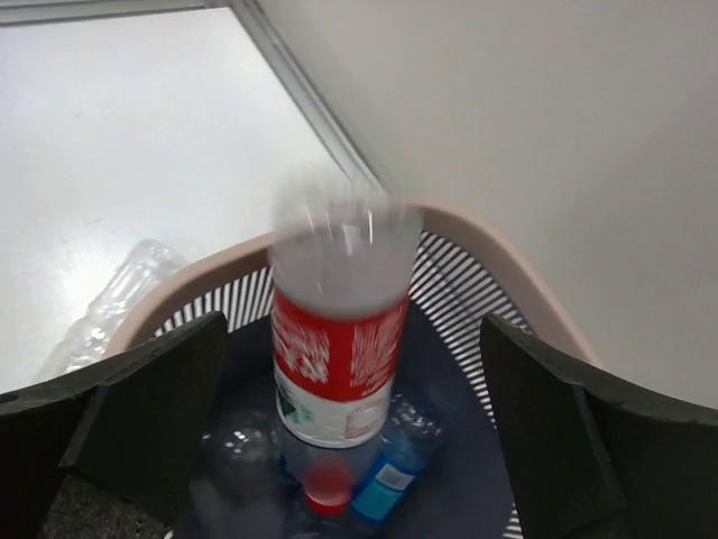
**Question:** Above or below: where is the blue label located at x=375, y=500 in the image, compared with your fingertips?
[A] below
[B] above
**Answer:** [A] below

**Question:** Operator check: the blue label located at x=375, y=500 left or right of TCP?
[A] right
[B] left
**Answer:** [A] right

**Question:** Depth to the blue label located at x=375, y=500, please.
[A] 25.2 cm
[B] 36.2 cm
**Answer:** [B] 36.2 cm

